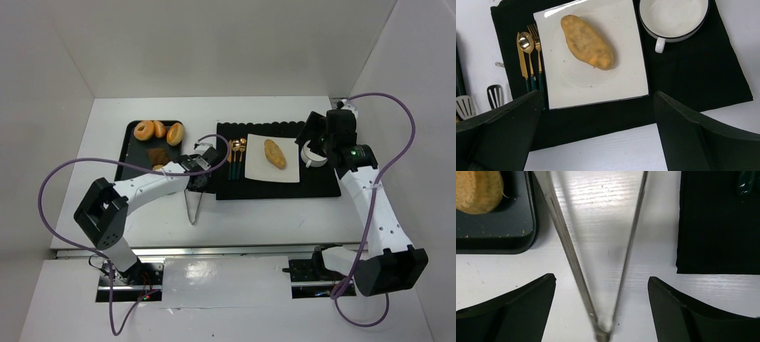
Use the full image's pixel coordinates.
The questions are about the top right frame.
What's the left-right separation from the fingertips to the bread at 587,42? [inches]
Left 1.1 inches

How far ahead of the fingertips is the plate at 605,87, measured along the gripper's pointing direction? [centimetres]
14.0 centimetres

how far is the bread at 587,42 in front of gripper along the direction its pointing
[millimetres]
188 millimetres

